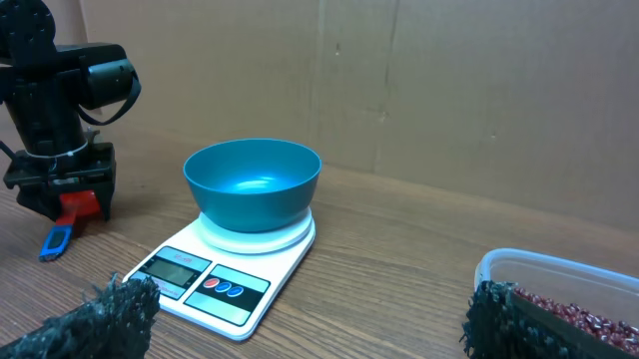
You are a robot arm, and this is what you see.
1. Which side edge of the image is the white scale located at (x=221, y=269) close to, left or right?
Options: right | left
left
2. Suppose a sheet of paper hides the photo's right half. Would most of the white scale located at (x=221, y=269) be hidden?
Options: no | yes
no
